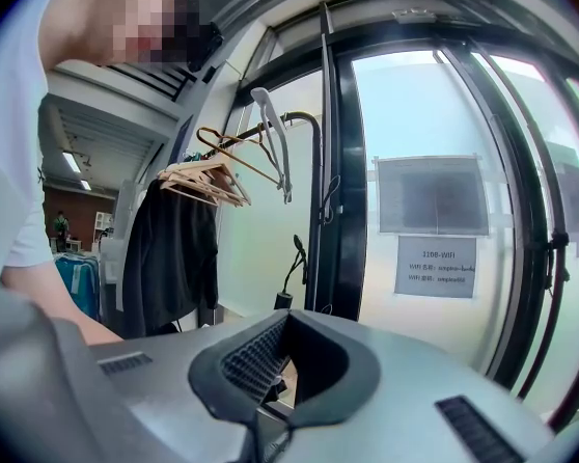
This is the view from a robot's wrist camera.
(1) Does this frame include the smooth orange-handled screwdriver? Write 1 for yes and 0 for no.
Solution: 0
(2) Tell me which of the point at (375, 306) and the paper sign at (435, 266) is more distant from the lens.
Solution: The point at (375, 306).
(3) How far back from the lens is the point at (193, 246)?
Solution: 72.6 centimetres.
(4) Say which is more distant from the camera: the point at (232, 244) or the point at (383, 306).
Solution: The point at (232, 244).
